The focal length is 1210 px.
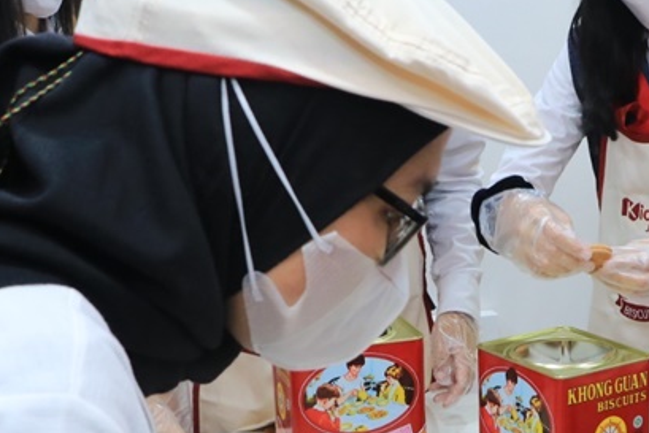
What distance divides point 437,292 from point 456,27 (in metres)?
1.40

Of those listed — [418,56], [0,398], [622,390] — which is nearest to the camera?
[0,398]

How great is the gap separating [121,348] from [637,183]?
64.3 inches

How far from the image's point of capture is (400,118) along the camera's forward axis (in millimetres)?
920

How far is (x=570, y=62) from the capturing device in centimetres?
236

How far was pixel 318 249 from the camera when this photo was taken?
953mm

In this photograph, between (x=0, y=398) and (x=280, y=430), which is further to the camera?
(x=280, y=430)

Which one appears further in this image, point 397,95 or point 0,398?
point 397,95

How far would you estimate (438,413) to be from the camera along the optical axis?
2.02 metres

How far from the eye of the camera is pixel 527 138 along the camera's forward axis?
945 mm

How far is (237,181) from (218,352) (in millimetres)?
198

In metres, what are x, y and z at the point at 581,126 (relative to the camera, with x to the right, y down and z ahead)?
(0.50, -0.18, 2.37)

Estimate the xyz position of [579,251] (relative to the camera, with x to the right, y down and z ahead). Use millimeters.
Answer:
(428, 56, 2005)

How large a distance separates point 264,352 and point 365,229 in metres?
0.15

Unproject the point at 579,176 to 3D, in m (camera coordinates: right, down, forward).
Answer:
(0.76, -0.12, 3.59)

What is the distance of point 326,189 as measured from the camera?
92cm

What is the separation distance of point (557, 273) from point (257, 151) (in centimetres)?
128

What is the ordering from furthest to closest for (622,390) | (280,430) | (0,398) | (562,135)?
(562,135)
(280,430)
(622,390)
(0,398)

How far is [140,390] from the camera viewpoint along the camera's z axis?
906 mm

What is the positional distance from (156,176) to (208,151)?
45mm

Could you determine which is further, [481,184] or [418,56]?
[481,184]

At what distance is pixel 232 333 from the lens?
40.5 inches

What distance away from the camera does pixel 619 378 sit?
53.8 inches
